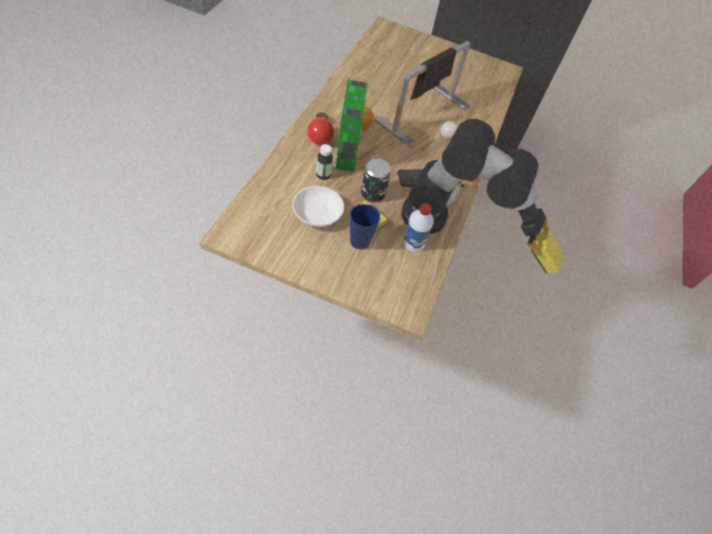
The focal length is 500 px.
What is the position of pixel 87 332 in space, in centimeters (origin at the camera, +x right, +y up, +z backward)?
(-99.6, -24.1, -189.2)

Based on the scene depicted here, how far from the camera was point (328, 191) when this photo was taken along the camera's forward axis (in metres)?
1.421

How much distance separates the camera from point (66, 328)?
189.0 centimetres

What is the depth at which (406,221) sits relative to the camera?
141.1cm

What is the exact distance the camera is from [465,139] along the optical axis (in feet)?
3.774

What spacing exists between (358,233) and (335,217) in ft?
0.434

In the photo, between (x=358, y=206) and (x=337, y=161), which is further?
(x=337, y=161)

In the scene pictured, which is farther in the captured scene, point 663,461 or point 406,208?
point 663,461

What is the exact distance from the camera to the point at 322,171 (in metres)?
1.456

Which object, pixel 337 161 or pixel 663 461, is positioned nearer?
pixel 337 161

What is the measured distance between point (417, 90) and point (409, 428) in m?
1.181

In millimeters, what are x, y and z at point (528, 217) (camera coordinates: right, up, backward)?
(439, 126, -1259)

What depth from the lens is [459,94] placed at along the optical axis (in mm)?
1805

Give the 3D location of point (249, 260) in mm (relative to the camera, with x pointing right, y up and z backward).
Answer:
(-274, 18, -1297)

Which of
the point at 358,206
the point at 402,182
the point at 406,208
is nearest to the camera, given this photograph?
the point at 358,206

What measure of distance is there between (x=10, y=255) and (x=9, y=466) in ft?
2.763

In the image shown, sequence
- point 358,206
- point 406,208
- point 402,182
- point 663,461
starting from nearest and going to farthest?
1. point 358,206
2. point 406,208
3. point 402,182
4. point 663,461

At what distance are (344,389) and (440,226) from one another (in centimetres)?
79.9

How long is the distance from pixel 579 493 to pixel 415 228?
120.4 centimetres

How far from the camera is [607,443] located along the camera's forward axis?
6.146 feet

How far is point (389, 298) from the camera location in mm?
1281

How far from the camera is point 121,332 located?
190.7 centimetres

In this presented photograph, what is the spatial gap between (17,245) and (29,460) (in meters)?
0.889
